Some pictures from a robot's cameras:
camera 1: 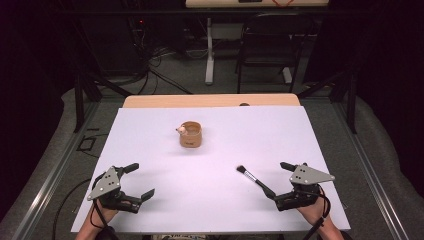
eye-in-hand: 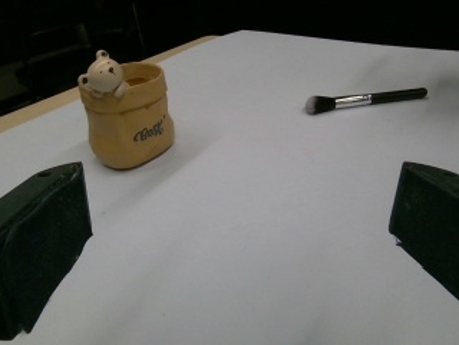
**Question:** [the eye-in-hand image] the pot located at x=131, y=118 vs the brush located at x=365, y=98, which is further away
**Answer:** The brush

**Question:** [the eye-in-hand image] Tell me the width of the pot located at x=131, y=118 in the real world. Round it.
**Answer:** 7 cm

